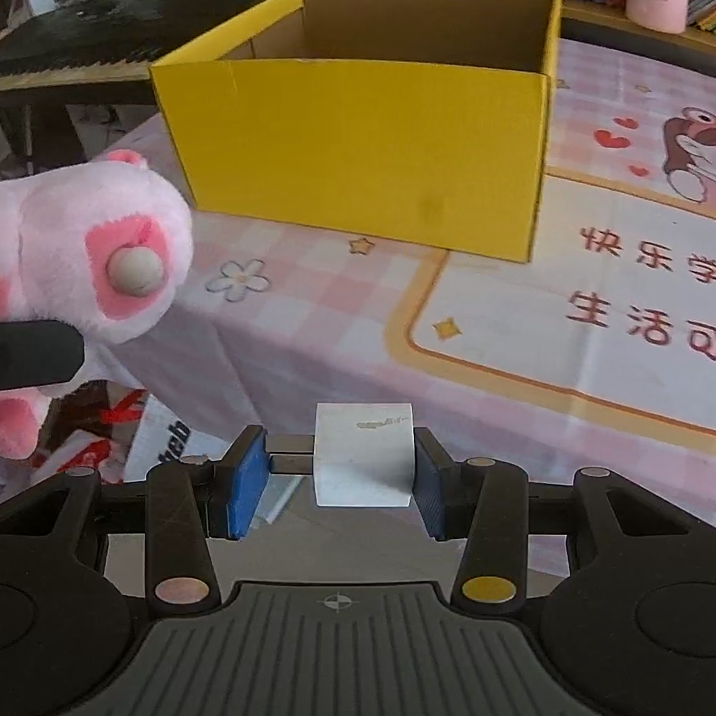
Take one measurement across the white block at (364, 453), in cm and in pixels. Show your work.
Actual span ≈ 2.6 cm
Edges: (364, 403), (364, 507)
Apparent span = 507 − 403 = 104 px
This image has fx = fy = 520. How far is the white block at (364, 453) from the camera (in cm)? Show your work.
Distance = focal length × actual span / apparent span = 520 × 2.6 / 104 = 13.0 cm
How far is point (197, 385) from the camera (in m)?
0.371
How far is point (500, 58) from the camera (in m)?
0.384
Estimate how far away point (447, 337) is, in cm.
26.1
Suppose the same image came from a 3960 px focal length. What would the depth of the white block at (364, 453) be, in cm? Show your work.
Distance = focal length × actual span / apparent span = 3960 × 2.6 / 104 = 99.0 cm
